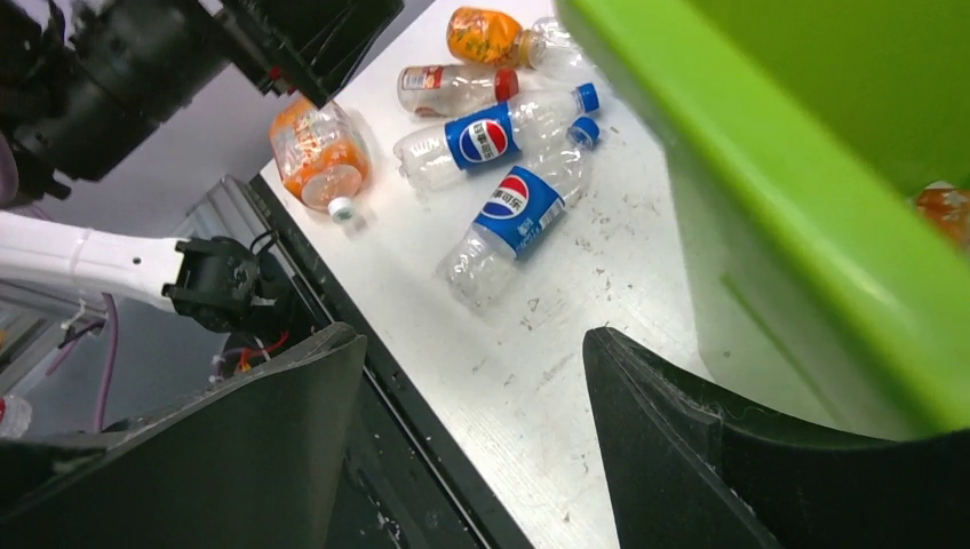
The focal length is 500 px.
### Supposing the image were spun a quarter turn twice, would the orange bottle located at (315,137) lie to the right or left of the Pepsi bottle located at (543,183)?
right

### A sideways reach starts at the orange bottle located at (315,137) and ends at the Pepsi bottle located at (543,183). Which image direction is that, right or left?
right

